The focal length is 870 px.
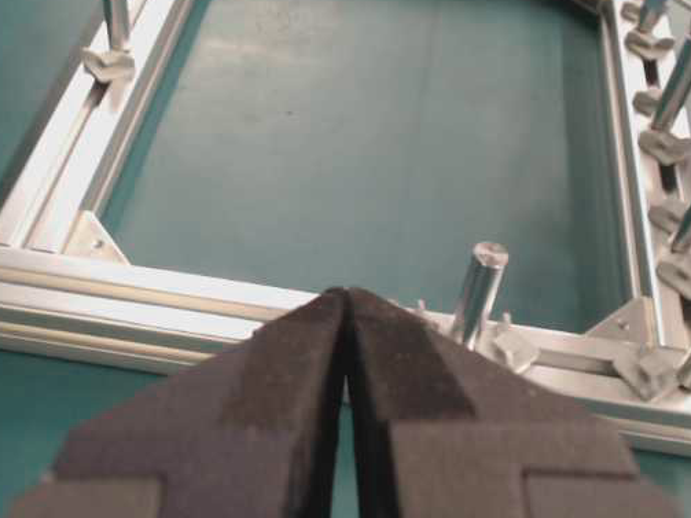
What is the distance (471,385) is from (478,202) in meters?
0.34

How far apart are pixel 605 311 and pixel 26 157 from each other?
0.28 m

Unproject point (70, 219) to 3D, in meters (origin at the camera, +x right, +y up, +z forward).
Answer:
(-0.116, 0.017, 0.365)

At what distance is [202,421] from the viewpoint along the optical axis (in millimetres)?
85

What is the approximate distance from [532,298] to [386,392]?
310mm

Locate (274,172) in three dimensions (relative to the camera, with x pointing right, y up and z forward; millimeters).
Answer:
(-35, 43, 434)

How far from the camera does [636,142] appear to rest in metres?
0.43

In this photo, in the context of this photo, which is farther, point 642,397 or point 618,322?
point 618,322

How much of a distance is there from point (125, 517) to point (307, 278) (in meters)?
0.32

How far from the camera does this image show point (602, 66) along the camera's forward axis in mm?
519

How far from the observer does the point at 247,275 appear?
38.7cm

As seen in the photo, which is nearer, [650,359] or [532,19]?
[650,359]

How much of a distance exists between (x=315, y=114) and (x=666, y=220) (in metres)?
0.19

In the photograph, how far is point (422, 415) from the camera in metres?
0.09

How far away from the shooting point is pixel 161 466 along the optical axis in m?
0.08

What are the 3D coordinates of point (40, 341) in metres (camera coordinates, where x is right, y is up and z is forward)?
(-0.120, -0.032, 0.338)

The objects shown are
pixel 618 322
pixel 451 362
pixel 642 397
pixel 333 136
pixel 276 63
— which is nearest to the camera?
pixel 451 362

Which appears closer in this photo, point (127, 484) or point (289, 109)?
point (127, 484)

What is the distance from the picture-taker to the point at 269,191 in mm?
425

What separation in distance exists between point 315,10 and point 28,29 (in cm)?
16.9

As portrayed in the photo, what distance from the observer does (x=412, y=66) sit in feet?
1.66

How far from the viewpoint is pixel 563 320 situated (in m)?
0.39

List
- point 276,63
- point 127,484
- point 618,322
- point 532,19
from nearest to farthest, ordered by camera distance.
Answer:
point 127,484
point 618,322
point 276,63
point 532,19
